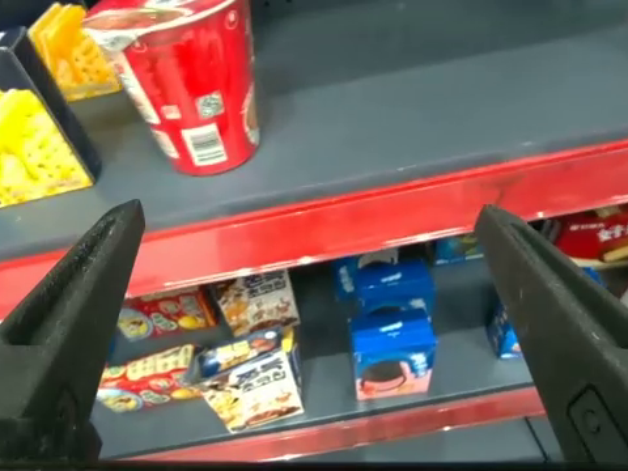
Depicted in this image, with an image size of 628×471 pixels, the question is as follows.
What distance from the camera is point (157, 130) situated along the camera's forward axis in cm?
26.8

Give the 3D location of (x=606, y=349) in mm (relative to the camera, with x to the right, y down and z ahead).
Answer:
(51, 20, 82)

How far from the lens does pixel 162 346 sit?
2.199 ft

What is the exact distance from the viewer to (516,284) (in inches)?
4.29

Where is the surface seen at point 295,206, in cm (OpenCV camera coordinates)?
(-1.3, -1.8, 27.2)

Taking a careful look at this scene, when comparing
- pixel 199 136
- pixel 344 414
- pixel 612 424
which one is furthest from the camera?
pixel 344 414

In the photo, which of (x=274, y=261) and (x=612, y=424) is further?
(x=274, y=261)

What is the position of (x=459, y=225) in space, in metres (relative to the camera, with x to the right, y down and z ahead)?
(0.093, -0.006, 0.294)

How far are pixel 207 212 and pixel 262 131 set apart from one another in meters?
0.087

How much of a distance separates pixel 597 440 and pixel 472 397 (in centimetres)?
56.1

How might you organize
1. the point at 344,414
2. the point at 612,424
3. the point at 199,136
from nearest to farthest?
the point at 612,424, the point at 199,136, the point at 344,414

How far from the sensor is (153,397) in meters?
0.595

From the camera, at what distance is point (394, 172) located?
28.2cm

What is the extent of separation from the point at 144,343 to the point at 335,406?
0.315 metres

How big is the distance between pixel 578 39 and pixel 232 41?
29.7cm

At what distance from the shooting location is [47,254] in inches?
10.58

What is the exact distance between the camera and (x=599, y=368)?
0.267 ft

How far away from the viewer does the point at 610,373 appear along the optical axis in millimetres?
79

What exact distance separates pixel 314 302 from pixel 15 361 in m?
0.640

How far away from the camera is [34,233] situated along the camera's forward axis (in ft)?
0.906

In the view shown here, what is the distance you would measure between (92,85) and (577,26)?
426 mm

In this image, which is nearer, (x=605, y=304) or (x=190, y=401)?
(x=605, y=304)

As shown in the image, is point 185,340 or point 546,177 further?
point 185,340
